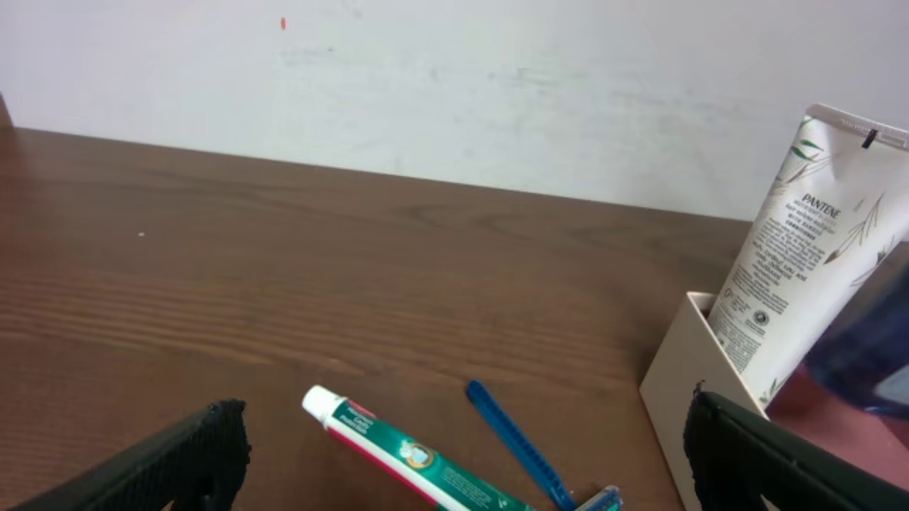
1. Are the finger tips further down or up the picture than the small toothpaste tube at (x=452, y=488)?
up
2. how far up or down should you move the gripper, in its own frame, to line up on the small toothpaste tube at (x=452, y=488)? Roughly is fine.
down: 6 in
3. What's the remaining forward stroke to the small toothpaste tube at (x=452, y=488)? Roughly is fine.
~4 in
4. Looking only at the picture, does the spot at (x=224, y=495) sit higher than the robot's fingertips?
no
